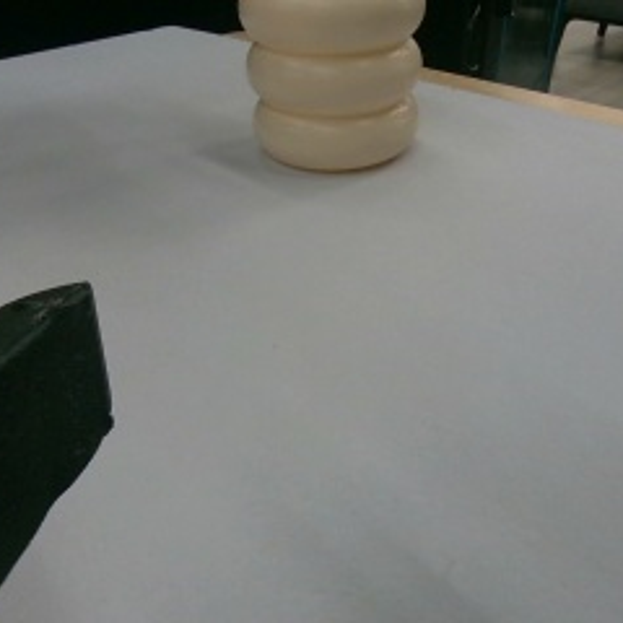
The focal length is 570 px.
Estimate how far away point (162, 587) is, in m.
0.141
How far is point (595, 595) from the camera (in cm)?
13.7
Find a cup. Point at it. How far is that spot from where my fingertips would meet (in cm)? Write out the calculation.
Where the fingertips would meet: pixel (388, 344), depth: about 11.2 cm
Cup: pixel (333, 84), depth: about 29.9 cm
Forward = object depth - fingertip depth = 29.9 - 11.2 = 18.7 cm
Right of the fingertips: about -1.5 cm
Down from the fingertips: about -12.7 cm
Distance = sqrt(forward^2 + right^2 + down^2) = sqrt(18.7^2 + (-1.5)^2 + (-12.7)^2) = 22.7 cm
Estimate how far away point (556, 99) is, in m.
0.493
